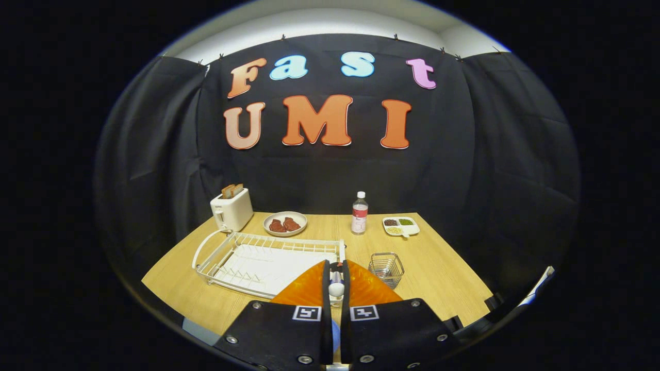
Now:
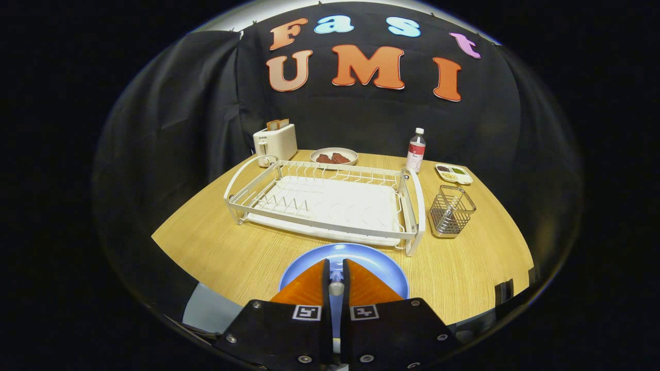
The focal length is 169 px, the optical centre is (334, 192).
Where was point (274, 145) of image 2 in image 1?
[229, 214]
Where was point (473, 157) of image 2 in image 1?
[423, 203]
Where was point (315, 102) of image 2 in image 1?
[267, 163]
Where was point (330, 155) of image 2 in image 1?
[282, 221]
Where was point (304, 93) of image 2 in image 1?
[257, 152]
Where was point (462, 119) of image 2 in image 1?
[411, 166]
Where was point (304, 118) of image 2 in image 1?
[259, 179]
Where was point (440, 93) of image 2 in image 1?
[386, 143]
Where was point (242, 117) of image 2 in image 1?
[202, 173]
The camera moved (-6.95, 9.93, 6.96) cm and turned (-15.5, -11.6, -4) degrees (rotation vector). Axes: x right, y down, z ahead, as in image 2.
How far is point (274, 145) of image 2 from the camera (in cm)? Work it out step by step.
Match in image 1: (229, 214)
Lens distortion: too large to triangulate
Depth by eye ≈ 56.3 cm
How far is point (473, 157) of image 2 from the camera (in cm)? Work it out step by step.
Match in image 1: (423, 203)
Lens distortion: too large to triangulate
Depth by eye ≈ 66.6 cm
